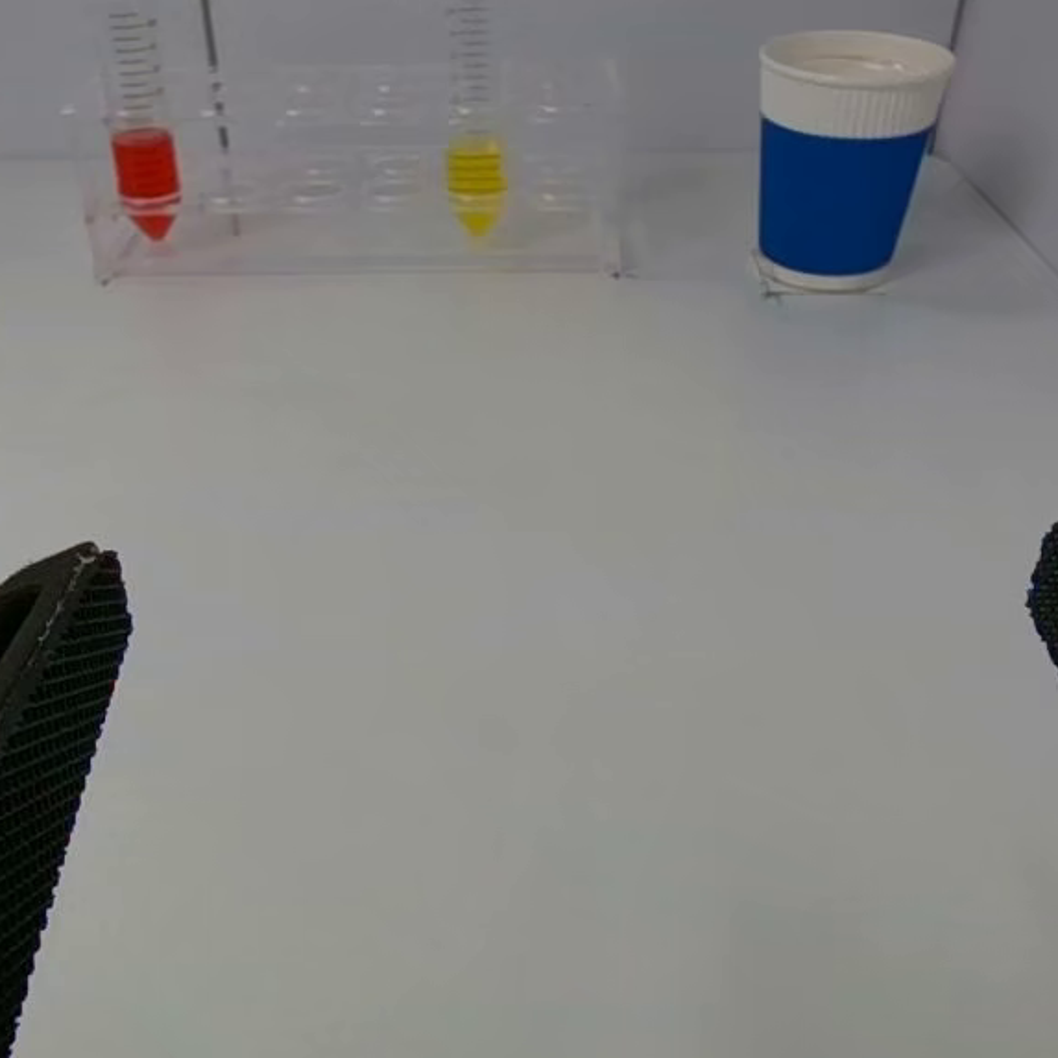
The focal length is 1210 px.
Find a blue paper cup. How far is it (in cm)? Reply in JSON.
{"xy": [852, 85], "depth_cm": 45.5}
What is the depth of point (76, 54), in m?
0.643
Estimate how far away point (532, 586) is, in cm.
35.4
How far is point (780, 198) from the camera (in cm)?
49.9
